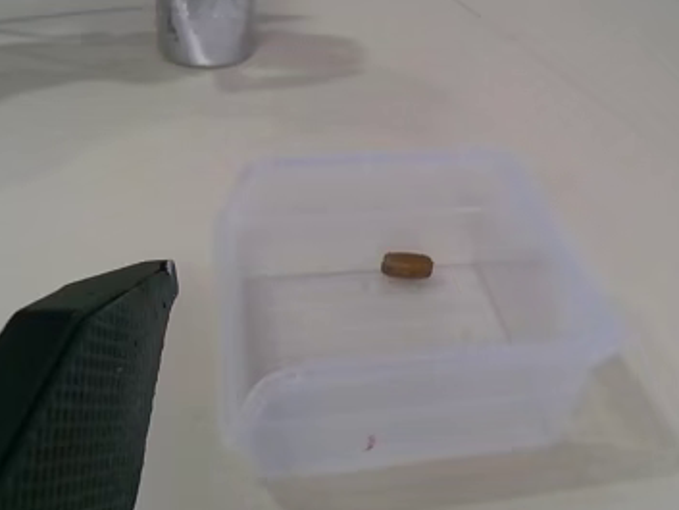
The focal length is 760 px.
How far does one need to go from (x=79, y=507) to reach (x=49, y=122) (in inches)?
14.04

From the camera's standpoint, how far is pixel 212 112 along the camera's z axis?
41.6 cm

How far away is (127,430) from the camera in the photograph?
8.6 centimetres

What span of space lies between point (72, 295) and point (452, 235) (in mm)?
253

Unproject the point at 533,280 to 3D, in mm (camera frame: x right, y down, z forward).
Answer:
(75, 9, 293)

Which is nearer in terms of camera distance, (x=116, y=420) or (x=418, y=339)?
(x=116, y=420)

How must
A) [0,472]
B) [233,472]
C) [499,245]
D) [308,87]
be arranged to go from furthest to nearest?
[308,87], [499,245], [233,472], [0,472]

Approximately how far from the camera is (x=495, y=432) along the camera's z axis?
245mm

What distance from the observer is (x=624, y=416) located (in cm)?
25.3

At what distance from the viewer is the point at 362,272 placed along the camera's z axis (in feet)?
1.011

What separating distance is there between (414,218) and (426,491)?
0.128m

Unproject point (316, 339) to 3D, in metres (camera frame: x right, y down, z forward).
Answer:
(-0.008, 0.030, 0.277)

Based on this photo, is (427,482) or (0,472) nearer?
(0,472)

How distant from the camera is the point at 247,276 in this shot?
304 mm

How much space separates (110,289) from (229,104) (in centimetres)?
34.9

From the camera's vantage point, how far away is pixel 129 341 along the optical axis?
0.286ft

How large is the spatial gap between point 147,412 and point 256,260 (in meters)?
0.216

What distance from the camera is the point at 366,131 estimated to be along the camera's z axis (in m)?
0.409

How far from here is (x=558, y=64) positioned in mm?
500

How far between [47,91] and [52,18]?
105 mm

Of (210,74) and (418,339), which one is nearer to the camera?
(418,339)

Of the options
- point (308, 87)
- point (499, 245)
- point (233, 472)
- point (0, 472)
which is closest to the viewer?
point (0, 472)

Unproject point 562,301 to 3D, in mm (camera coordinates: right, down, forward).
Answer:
(80, 16, 270)
